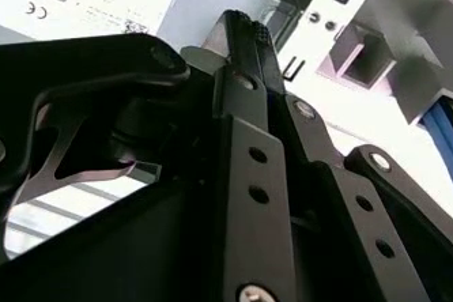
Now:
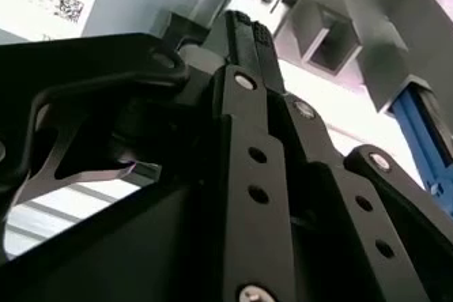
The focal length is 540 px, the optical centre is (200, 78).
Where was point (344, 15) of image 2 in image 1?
[377, 30]
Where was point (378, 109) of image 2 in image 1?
[409, 121]
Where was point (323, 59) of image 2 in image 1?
[356, 73]
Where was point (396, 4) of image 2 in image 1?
[428, 19]
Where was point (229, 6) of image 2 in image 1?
[294, 32]
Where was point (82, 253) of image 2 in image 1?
on the gripper
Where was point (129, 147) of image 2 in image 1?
on the gripper
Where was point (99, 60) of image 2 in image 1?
on the gripper
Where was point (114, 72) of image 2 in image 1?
on the gripper
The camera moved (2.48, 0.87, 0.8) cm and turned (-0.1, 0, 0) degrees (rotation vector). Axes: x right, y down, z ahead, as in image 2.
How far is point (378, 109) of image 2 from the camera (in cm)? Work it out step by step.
Same point in image 1: (409, 121)
Lens distortion: small
Corrected for the turn = (409, 121) rotated by (0.1, 0, 0) degrees = (409, 120)
Disparity in x = 409 - 378 = 31 px
Pixels from centre = 409 - 200 = 209 px
Depth = (focal length * move right - pixels from centre * move ahead) / disparity = (540 * 2.48 - 209 * 0.8) / 31 = (1339.2 - 167.2) / 31 = 1172 / 31 = 37.8 cm
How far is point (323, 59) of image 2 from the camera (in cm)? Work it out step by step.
Same point in image 1: (356, 73)
Lens distortion: small
Corrected for the turn = (356, 73) rotated by (0.1, 0, 0) degrees = (356, 72)
Disparity in x = 356 - 323 = 33 px
Pixels from centre = 356 - 200 = 156 px
Depth = (focal length * move right - pixels from centre * move ahead) / disparity = (540 * 2.48 - 156 * 0.8) / 33 = (1339.2 - 124.8) / 33 = 1214.4 / 33 = 36.8 cm
